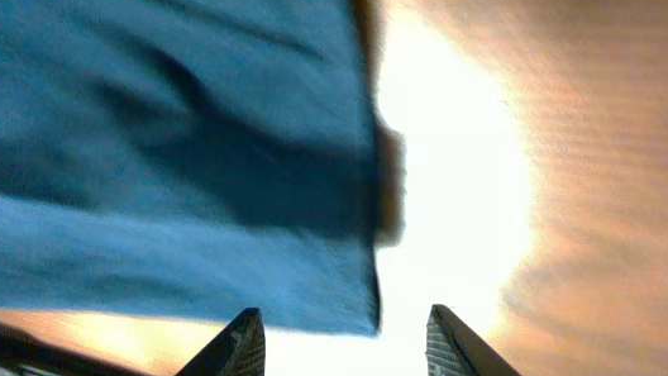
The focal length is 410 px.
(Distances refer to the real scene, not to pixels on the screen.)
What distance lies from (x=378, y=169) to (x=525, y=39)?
0.240 feet

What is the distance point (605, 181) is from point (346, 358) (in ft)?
0.578

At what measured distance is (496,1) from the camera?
0.129m

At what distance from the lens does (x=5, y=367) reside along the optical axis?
36.9 centimetres

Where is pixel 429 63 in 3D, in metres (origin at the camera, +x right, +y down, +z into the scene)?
(0.034, -0.044, 0.146)

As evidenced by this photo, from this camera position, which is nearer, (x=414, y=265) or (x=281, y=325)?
(x=414, y=265)

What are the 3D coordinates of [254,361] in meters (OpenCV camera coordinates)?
(-0.017, 0.037, 0.087)

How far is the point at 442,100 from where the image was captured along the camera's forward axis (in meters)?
0.151

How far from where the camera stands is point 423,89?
5.95 inches

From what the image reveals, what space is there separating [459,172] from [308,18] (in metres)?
0.083

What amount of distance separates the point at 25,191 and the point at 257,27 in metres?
0.183

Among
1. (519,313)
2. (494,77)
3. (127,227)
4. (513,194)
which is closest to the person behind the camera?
(494,77)

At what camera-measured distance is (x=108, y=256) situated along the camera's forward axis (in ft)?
0.872

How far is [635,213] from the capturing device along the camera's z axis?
151mm

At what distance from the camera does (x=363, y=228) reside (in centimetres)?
19.1

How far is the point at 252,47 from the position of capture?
0.159m

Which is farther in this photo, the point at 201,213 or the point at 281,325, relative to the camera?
the point at 281,325

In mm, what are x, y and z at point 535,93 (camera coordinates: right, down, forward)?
(70, -33, 140)

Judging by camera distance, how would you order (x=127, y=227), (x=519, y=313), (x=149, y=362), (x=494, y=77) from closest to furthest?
(x=494, y=77) → (x=519, y=313) → (x=127, y=227) → (x=149, y=362)

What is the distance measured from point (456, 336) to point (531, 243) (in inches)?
4.37

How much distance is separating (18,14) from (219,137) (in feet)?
0.331

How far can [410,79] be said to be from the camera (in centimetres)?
15.0

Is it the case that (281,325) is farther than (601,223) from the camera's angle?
Yes
